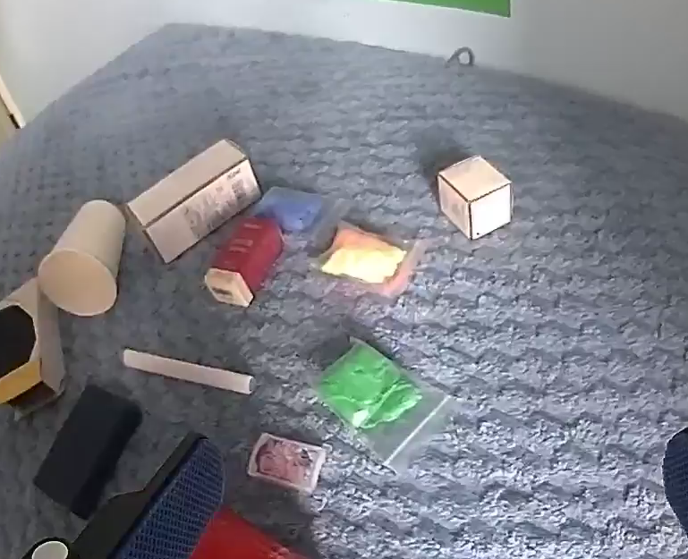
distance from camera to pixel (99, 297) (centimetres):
41.3
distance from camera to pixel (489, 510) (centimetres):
25.8
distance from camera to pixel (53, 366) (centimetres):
37.8
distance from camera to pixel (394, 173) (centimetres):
44.9
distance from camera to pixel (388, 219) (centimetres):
41.4
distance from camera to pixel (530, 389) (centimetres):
29.7
